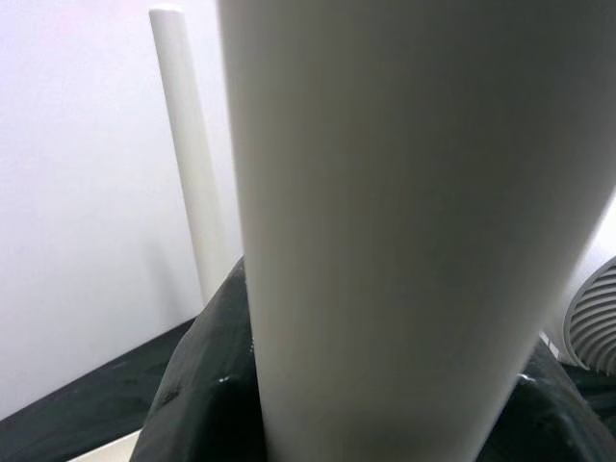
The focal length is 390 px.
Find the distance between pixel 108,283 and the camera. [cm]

The camera is 50.8 cm from pixel 108,283.

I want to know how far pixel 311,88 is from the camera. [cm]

I'd say 4.5 cm.

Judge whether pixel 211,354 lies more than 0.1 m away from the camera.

No.

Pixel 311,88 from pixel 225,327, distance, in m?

Around 0.041 m, point to point.

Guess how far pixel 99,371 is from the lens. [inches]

Approximately 20.3 in.

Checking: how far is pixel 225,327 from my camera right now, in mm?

Roughly 66 mm from the viewpoint.

